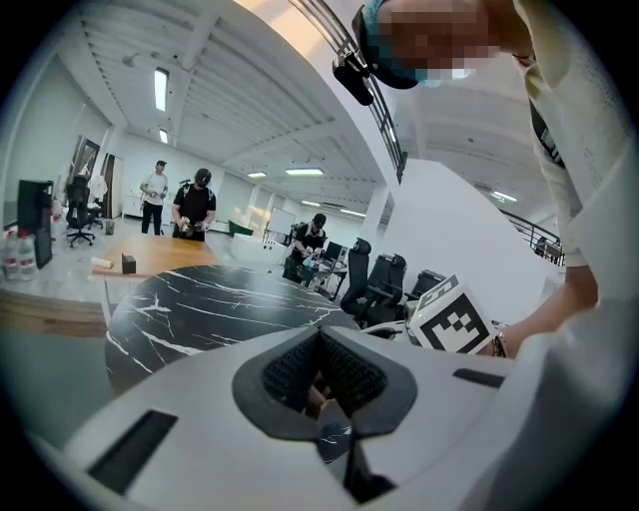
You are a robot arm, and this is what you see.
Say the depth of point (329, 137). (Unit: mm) ~2030 mm
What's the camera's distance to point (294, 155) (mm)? ~2991 mm
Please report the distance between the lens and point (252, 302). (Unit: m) ~0.541 m
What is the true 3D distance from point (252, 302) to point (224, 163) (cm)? ~560.3 cm
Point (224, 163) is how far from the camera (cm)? ~407.4 cm
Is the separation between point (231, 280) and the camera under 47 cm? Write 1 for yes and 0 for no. 0
